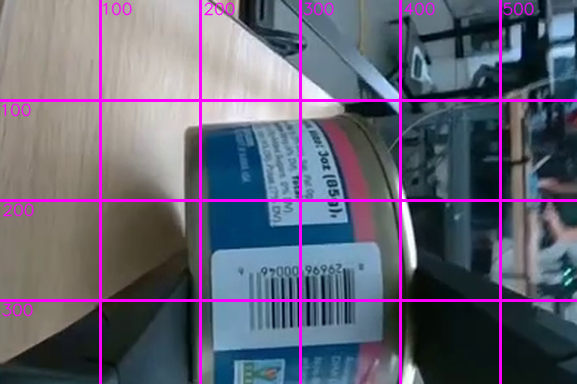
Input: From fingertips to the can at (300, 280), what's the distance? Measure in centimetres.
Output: 2 cm
